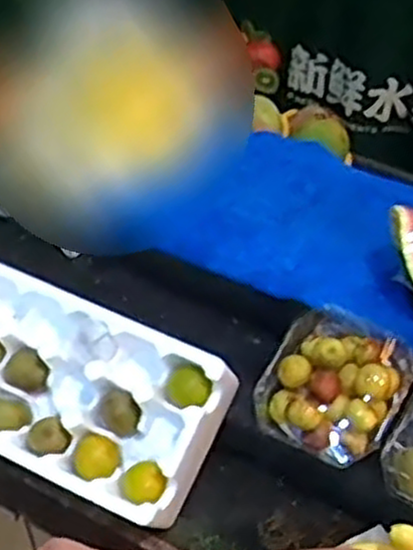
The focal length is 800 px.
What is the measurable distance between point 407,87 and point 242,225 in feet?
4.564

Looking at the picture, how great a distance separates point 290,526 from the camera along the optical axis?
2.807ft

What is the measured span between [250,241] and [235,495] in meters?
0.301

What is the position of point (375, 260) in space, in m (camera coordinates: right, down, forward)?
(0.195, -0.017, 0.919)

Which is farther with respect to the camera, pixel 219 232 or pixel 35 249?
pixel 35 249

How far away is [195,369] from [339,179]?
1.232ft

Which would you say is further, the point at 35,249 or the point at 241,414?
the point at 35,249

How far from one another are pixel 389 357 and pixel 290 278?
15.0 centimetres

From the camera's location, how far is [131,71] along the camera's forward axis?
1158 millimetres

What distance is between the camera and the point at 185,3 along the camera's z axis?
3.443ft

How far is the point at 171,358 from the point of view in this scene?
850 millimetres

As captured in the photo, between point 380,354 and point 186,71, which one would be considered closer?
point 380,354

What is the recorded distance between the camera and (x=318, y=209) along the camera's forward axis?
40.71 inches

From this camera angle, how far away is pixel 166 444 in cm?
89.4

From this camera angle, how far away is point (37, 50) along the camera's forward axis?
138.0 cm

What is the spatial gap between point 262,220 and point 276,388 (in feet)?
0.772

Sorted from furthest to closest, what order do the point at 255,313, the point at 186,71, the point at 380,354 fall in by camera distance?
1. the point at 186,71
2. the point at 255,313
3. the point at 380,354

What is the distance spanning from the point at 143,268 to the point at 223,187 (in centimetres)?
14.3

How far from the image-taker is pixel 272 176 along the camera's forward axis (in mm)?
1056

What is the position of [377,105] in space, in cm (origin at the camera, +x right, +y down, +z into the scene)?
(47.6, -46.7, 225.9)

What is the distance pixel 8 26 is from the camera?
1.439 metres

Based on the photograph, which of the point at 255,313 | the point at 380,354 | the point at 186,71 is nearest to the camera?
the point at 380,354

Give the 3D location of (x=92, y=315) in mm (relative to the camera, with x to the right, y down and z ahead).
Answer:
(-123, 45, 884)
